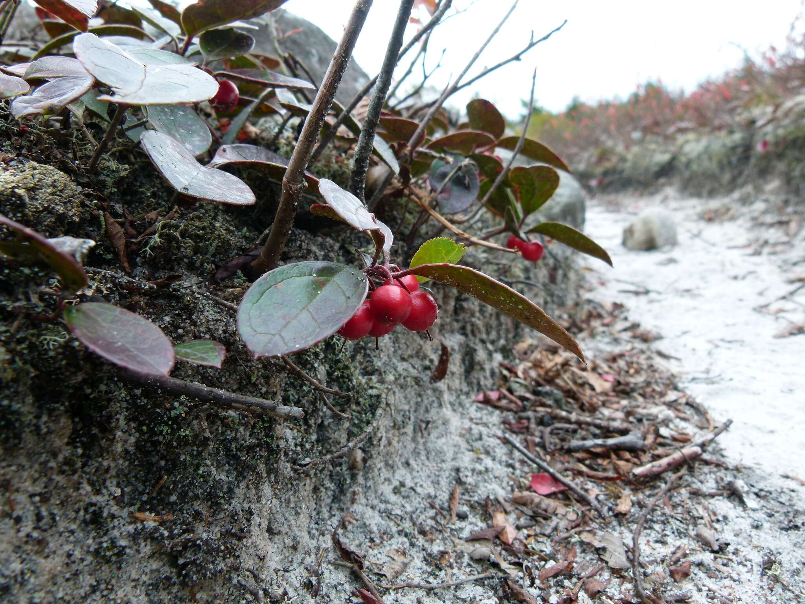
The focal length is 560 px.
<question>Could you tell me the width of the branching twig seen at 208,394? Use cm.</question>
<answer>0.4 centimetres</answer>
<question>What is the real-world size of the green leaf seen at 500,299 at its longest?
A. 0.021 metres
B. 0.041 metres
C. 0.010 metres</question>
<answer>B</answer>
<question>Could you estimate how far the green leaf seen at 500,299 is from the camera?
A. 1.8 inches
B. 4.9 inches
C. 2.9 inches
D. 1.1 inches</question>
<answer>B</answer>
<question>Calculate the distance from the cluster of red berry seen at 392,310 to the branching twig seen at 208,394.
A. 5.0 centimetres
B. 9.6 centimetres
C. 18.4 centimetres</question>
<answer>A</answer>
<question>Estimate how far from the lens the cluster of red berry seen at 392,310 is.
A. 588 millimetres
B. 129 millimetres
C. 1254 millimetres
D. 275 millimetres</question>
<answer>B</answer>
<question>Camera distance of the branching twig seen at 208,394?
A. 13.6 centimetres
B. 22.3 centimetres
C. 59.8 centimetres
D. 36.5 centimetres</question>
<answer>A</answer>
